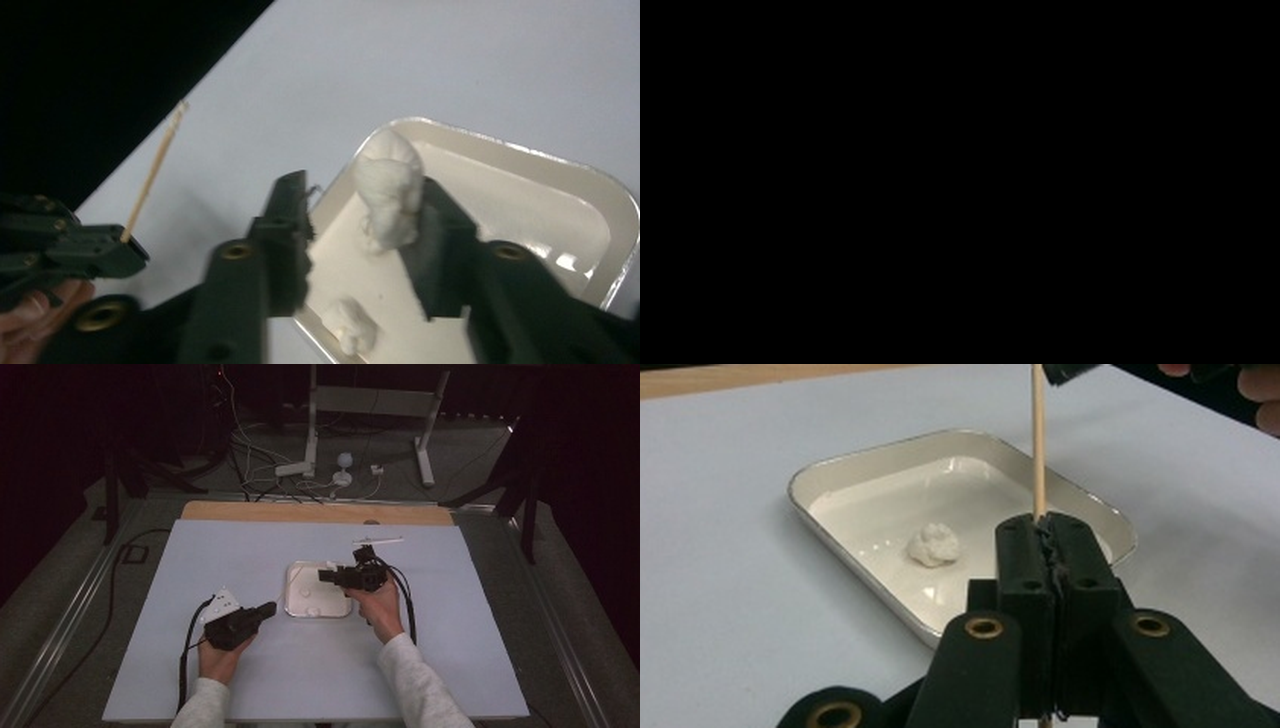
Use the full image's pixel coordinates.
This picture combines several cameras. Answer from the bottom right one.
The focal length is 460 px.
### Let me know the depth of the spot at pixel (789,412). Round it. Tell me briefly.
Roughly 34 cm.

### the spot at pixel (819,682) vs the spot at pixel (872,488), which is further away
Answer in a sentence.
I'd go with the spot at pixel (872,488).

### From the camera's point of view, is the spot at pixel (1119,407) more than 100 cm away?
nope

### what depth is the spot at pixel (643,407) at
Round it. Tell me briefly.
Somewhere near 32 cm.

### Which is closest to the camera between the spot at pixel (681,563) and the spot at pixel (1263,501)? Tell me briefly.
the spot at pixel (681,563)

